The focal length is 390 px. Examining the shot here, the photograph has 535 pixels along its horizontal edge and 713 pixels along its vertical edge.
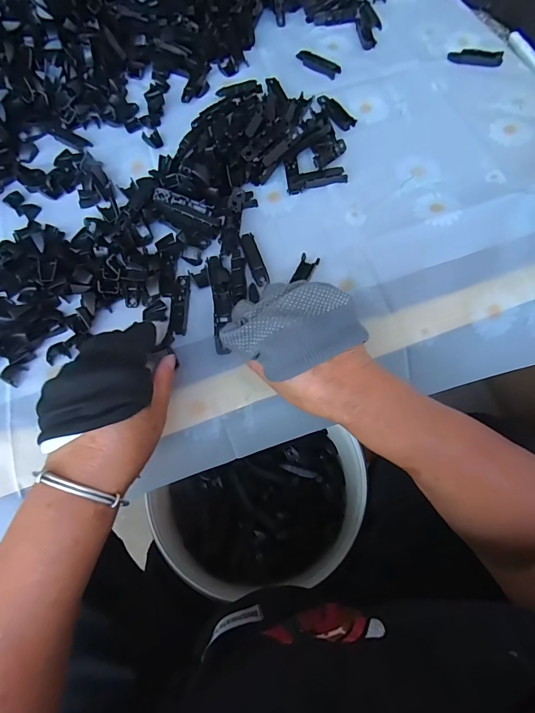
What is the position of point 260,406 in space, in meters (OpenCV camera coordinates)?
(-0.006, 0.045, 0.347)

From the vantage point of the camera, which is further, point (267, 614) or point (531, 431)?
point (531, 431)

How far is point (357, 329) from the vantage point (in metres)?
0.320

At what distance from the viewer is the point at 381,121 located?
0.464 m

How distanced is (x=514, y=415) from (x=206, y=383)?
74.5cm

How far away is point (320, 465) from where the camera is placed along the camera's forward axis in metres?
0.597

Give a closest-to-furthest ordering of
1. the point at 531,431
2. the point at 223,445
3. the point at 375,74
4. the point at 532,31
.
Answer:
1. the point at 223,445
2. the point at 375,74
3. the point at 532,31
4. the point at 531,431

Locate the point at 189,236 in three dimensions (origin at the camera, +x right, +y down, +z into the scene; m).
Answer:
(-0.082, -0.126, 0.406)

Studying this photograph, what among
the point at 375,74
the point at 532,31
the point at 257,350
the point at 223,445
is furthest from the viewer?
the point at 532,31

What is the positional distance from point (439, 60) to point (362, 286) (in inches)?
13.98

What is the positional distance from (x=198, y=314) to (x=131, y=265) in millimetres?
85

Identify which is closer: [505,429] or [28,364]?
[28,364]

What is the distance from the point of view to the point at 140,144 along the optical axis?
1.536 ft

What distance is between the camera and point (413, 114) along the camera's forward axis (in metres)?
0.467

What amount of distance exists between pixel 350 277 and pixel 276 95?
0.867 ft

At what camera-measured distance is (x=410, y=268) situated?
376 mm

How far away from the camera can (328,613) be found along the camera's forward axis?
28.5 cm

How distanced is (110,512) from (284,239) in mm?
298

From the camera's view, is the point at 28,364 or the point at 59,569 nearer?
the point at 59,569

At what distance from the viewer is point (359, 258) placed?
0.389 metres

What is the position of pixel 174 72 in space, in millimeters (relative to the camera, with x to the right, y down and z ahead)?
(-123, -376, 513)

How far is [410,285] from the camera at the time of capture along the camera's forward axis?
0.371 metres

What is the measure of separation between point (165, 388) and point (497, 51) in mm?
575
